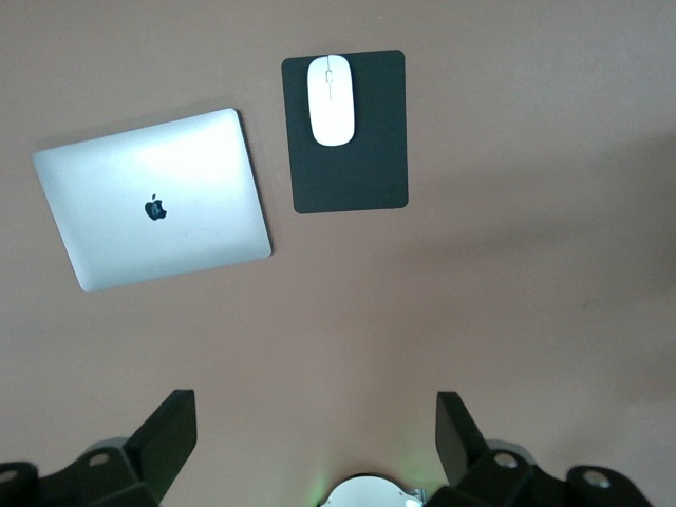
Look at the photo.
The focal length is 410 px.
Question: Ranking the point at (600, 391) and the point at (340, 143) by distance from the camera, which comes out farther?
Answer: the point at (600, 391)

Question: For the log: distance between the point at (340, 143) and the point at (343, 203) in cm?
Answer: 8.5 cm

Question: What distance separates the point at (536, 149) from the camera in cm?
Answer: 56.4 cm

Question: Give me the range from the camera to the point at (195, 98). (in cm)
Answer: 55.9 cm

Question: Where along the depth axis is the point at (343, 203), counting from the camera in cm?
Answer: 59.1 cm

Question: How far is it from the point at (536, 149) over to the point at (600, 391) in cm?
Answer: 40.6 cm

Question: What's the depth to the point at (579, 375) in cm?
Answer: 65.0 cm

